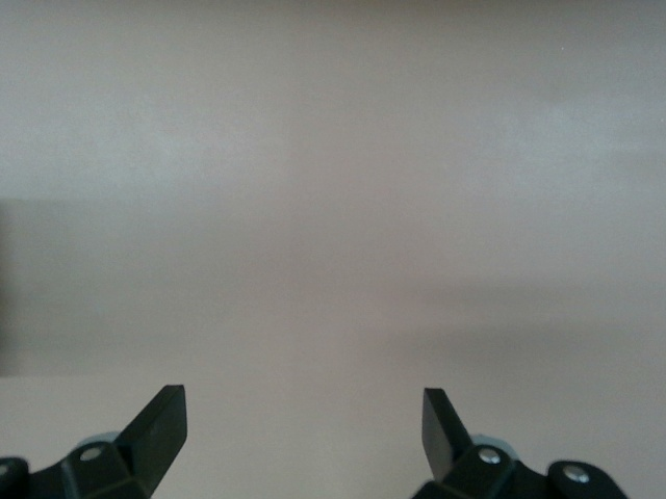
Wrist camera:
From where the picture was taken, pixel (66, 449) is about 57.9 centimetres away.
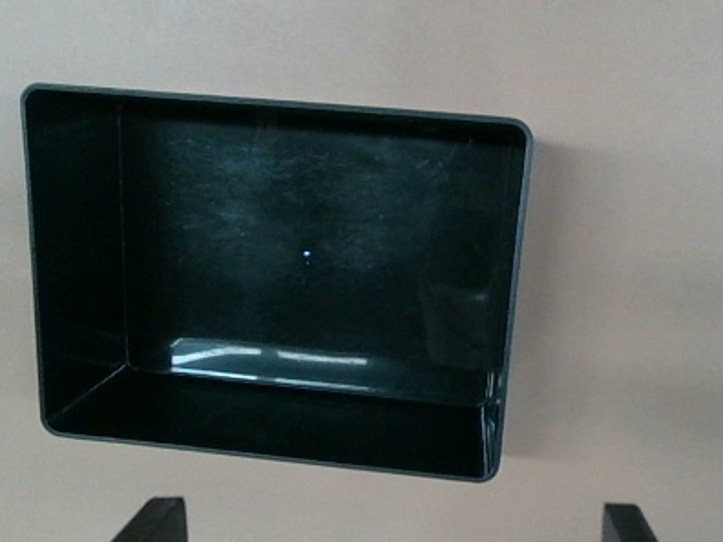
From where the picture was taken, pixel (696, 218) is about 49.5 centimetres away.
